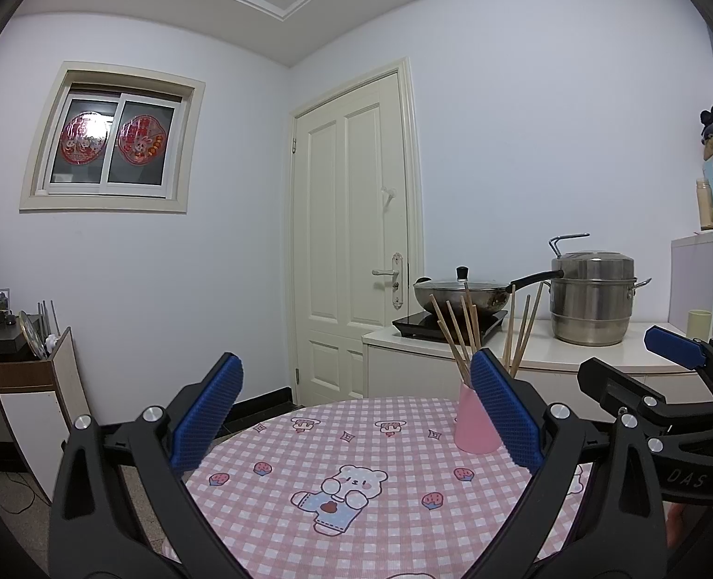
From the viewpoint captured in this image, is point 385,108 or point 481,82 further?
point 385,108

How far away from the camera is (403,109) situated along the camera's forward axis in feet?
3.909

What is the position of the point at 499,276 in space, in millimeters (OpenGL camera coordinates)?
(548, 46, -1013)

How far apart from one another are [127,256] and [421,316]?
1.392m

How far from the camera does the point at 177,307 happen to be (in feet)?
4.375

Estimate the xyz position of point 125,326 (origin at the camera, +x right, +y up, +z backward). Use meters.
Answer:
(-1.165, -0.209, -1.103)

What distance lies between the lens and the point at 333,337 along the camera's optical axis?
1612 millimetres

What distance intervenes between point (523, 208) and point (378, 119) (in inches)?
33.75

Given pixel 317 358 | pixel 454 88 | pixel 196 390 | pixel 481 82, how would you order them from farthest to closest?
pixel 317 358 > pixel 454 88 > pixel 481 82 > pixel 196 390

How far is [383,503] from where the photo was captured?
0.273m

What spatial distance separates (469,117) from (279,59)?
1587 mm

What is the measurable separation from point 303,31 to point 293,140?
83.2 cm

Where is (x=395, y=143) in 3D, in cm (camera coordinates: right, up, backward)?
(18.6, 70.0, -125.0)

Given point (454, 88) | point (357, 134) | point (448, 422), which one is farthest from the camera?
point (357, 134)

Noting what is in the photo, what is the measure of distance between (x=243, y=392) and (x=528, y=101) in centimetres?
215.1

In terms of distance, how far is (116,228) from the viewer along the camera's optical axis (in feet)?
3.432

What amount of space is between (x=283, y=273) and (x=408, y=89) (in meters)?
1.318

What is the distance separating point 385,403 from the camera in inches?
21.61

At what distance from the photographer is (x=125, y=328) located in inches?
43.44

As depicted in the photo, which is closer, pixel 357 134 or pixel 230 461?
pixel 230 461

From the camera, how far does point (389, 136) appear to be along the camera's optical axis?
4.147 ft

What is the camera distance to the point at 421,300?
86.6 centimetres
